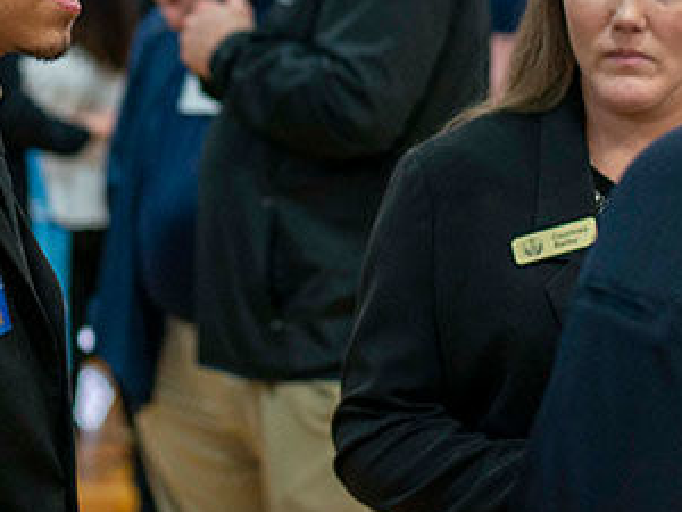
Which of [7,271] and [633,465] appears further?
[7,271]

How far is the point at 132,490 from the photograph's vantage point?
19.3 feet

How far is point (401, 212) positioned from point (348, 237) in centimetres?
112

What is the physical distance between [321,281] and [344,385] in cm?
105

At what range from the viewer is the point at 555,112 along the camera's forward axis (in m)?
2.12

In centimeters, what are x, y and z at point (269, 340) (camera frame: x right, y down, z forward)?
(-12, 14, 317)

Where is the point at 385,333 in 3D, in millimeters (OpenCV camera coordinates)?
(46, 79, 2010)

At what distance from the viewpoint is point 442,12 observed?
123 inches

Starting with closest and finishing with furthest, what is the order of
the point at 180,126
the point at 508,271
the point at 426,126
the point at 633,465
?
the point at 633,465 < the point at 508,271 < the point at 426,126 < the point at 180,126

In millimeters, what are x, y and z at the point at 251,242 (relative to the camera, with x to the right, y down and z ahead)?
(-145, -22, 3153)

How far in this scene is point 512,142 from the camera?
82.2 inches

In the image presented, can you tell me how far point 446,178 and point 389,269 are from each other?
4.5 inches

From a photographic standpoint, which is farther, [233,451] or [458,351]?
[233,451]

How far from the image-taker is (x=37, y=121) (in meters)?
4.82

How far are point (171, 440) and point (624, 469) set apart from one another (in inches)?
95.9

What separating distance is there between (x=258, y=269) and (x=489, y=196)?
3.76 ft

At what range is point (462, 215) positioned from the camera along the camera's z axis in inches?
79.4

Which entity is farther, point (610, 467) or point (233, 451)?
point (233, 451)

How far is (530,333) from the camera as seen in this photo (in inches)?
77.4

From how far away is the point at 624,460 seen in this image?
1211mm

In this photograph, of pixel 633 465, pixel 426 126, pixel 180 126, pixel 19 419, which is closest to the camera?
pixel 633 465

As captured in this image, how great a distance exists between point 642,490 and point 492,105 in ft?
3.30

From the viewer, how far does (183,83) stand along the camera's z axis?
3.92 m
